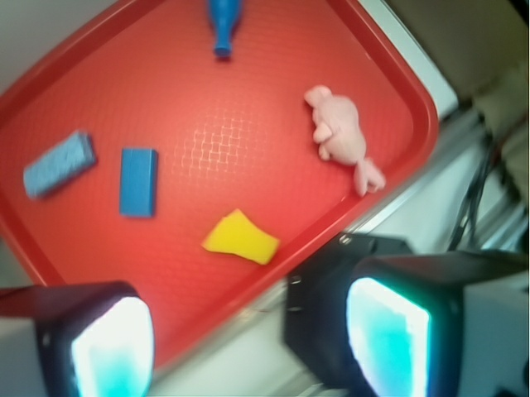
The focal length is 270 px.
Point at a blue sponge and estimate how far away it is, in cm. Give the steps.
Position in the image: (70, 157)
Opposite edges: (25, 189), (91, 143)
Apparent span = √((91 − 25)² + (189 − 143)²) = 80 px
Physical span ≈ 7.3 cm
Depth = focal length × physical span ÷ apparent span = 270 × 7.3 ÷ 80 = 24.6 cm
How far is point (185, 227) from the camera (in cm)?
25.7
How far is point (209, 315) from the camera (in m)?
0.247
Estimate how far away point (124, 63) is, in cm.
25.5
